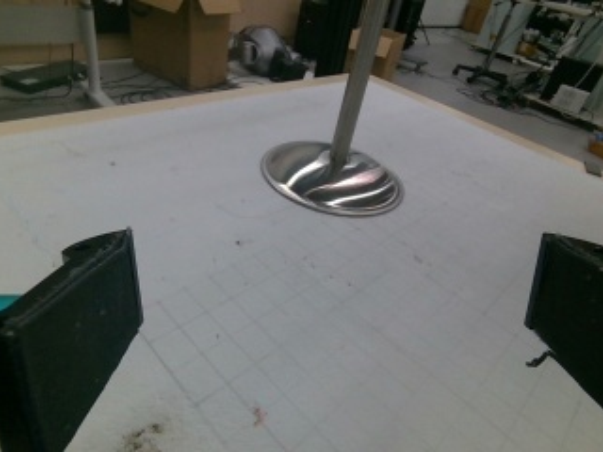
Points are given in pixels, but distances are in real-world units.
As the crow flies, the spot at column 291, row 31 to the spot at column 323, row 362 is 3.40 metres.
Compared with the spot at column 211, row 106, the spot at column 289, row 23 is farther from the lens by 2.66 metres.
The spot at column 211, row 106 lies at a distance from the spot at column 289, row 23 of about 3.02 metres.
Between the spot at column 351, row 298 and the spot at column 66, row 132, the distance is 0.33 metres.
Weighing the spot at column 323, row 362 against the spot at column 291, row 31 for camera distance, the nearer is the spot at column 323, row 362.
